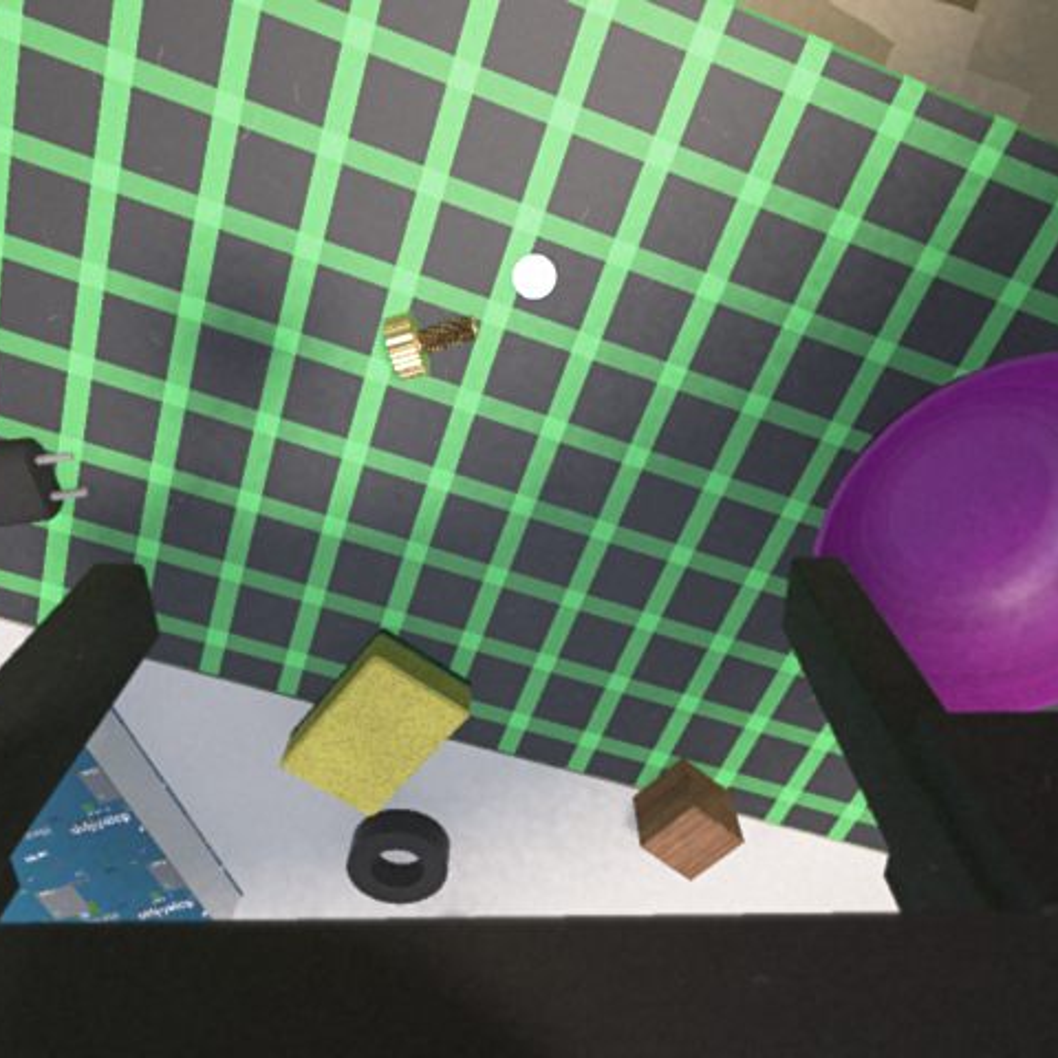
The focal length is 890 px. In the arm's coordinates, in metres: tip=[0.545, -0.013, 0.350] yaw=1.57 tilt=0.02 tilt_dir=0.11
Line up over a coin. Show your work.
Coin: at (534, 276)
Spot straight below the gripper: (502, 270)
Gap right in the picture ≈ 0.015 m
Gap up in the picture ≈ -0.003 m
Picture right, in the arm's axes = (cos(yaw), sin(yaw)) = (cos(1.57), sin(1.57)) = (0.001, 1.000)
Picture up, in the arm's axes = (-sin(yaw), cos(yaw)) = (-1.000, 0.001)
Move = gap right · picture right + gap up · picture up = 0.015 · (0.001, 1.000) + (-0.003) · (-1.000, 0.001) = (0.003, 0.015) m
New position = tip + move = (0.545, -0.013) + (0.003, 0.015) = (0.548, 0.002) m
Length of the move = √(0.003² + 0.015²) = 0.015 m
Lined up already (within 0.02 m)? 0.015 < 0.02, so yes
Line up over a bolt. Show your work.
Bolt: at (424, 340)
Spot straight below the gripper: (502, 270)
Gap right in the picture ≈ -0.034 m
Gap up in the picture ≈ -0.027 m
Picture right, in the arm's axes = (cos(yaw), sin(yaw)) = (cos(1.57), sin(1.57)) = (0.001, 1.000)
Picture up, in the arm's axes = (-sin(yaw), cos(yaw)) = (-1.000, 0.001)
Move = gap right · picture right + gap up · picture up = -0.034 · (0.001, 1.000) + (-0.027) · (-1.000, 0.001) = (0.027, -0.034) m
New position = tip + move = (0.545, -0.013) + (0.027, -0.034) = (0.572, -0.047) m
Length of the move = √(0.027² + (-0.034)²) = 0.043 m
Lined up already (within 0.02 m)? 0.043 ≥ 0.02, so no
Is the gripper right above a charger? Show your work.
Charger: at (12, 481)
Spot straight below the gripper: (502, 270)
Gap right in the picture ≈ -0.230 m
Gap up in the picture ≈ -0.091 m
Picture right, in the arm's axes = (cos(yaw), sin(yaw)) = (cos(1.57), sin(1.57)) = (0.001, 1.000)
Picture up, in the arm's axes = (-sin(yaw), cos(yaw)) = (-1.000, 0.001)
Move = gap right · picture right + gap up · picture up = -0.230 · (0.001, 1.000) + (-0.091) · (-1.000, 0.001) = (0.091, -0.230) m
New position = tip + move = (0.545, -0.013) + (0.091, -0.230) = (0.636, -0.243) m
Length of the move = √(0.091² + (-0.230)²) = 0.247 m
Lined up (within 0.02 m)? 0.247 ≥ 0.02, so no
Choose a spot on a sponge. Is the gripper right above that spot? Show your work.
Sponge: at (378, 724)
Spot straight below the gripper: (502, 270)
Gap right in the picture ≈ -0.070 m
Gap up in the picture ≈ -0.231 m
Picture right, in the arm's axes = (cos(yaw), sin(yaw)) = (cos(1.57), sin(1.57)) = (0.001, 1.000)
Picture up, in the arm's axes = (-sin(yaw), cos(yaw)) = (-1.000, 0.001)
Move = gap right · picture right + gap up · picture up = -0.070 · (0.001, 1.000) + (-0.231) · (-1.000, 0.001) = (0.231, -0.070) m
New position = tip + move = (0.545, -0.013) + (0.231, -0.070) = (0.776, -0.083) m
Length of the move = √(0.231² + (-0.070)²) = 0.241 m
Lined up (within 0.02 m)? 0.241 ≥ 0.02, so no
